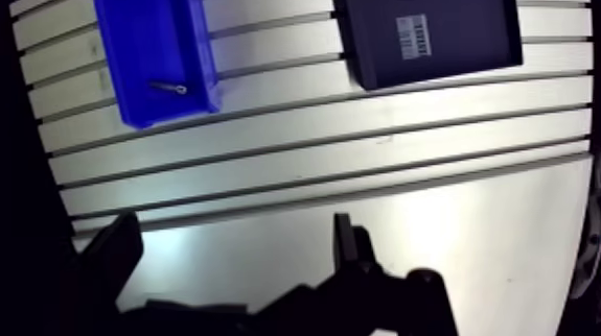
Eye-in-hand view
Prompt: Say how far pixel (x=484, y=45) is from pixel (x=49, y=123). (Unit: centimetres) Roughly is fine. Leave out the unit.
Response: 58

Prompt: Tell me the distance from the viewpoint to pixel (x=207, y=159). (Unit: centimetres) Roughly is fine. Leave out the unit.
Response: 50

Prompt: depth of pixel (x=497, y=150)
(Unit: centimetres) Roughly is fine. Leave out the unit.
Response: 50

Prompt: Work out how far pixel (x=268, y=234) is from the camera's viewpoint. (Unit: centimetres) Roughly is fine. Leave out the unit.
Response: 52

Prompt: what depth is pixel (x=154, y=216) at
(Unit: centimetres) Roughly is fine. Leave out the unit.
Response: 52

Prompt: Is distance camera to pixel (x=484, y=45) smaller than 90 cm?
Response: Yes.

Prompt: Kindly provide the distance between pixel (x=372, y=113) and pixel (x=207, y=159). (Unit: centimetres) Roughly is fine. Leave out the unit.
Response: 21

